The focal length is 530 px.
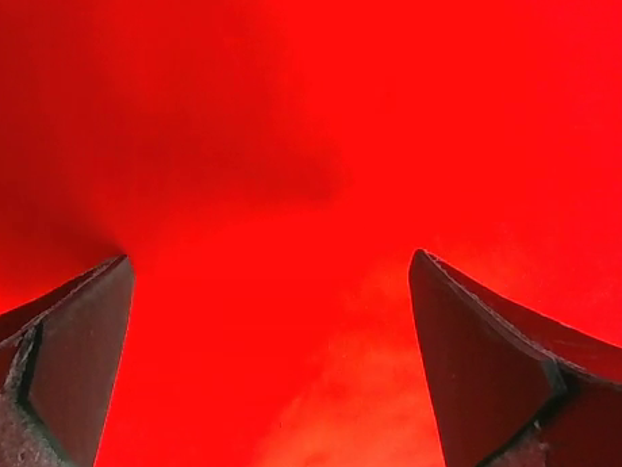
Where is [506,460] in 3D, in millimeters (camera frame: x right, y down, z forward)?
(32, 37, 92)

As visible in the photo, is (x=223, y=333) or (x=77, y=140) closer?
(x=77, y=140)

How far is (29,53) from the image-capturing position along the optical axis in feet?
0.380

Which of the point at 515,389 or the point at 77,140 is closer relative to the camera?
the point at 515,389

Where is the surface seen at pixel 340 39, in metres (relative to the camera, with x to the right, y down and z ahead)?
(0.007, -0.050, 0.134)

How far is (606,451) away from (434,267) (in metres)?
0.070

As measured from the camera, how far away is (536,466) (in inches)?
3.22

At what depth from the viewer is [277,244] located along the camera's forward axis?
15.6 cm

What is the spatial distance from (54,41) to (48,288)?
70 mm

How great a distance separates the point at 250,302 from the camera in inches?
6.46

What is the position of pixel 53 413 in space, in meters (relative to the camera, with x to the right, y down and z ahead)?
(-0.047, 0.033, 0.095)

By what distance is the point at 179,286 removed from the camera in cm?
15.5

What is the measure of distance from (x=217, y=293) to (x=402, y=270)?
0.060 metres

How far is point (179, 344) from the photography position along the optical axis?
16.5 centimetres

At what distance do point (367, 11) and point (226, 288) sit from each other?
87mm

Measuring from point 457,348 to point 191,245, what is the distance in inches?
3.02

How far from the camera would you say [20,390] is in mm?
82

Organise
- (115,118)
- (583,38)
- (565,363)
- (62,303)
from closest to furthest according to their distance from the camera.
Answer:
1. (565,363)
2. (62,303)
3. (115,118)
4. (583,38)

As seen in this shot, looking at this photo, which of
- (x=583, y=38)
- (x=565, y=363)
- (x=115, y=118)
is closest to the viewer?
(x=565, y=363)

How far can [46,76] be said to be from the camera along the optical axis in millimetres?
119

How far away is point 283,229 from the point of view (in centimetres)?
15.4

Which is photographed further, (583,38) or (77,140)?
(583,38)

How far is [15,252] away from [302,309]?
8.6 centimetres
